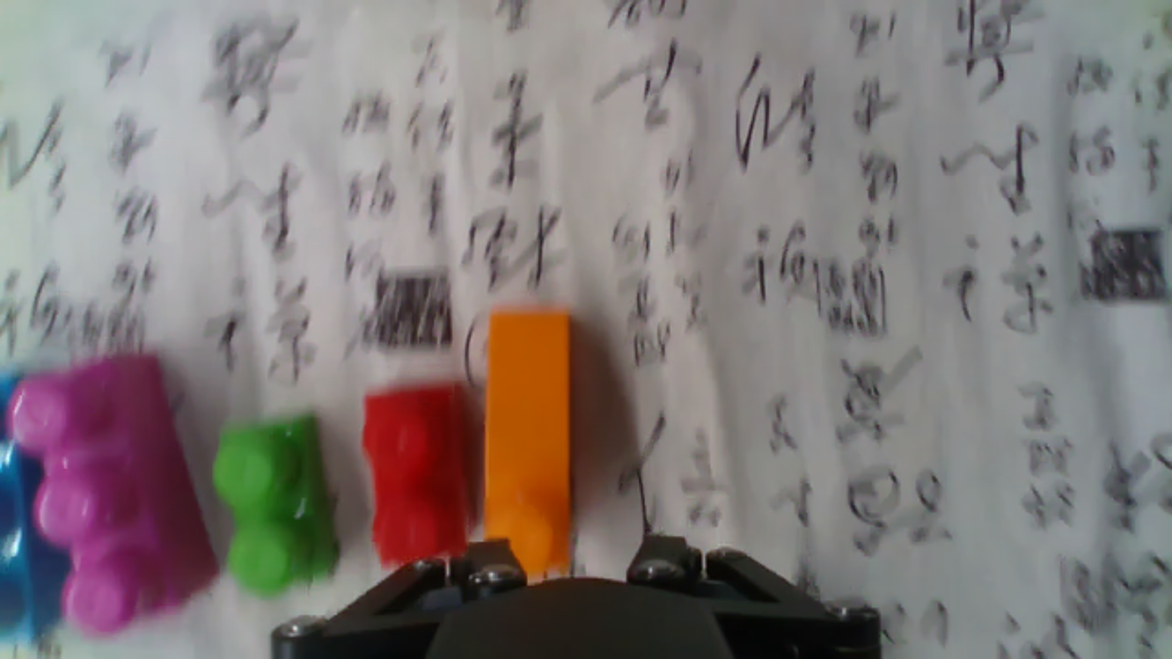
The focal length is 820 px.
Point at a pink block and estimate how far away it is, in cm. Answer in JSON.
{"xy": [107, 486], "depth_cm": 28.7}
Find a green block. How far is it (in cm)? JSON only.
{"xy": [275, 504], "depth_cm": 30.7}
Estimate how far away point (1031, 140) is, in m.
0.357
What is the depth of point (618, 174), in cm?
34.9
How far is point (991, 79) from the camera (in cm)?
35.6
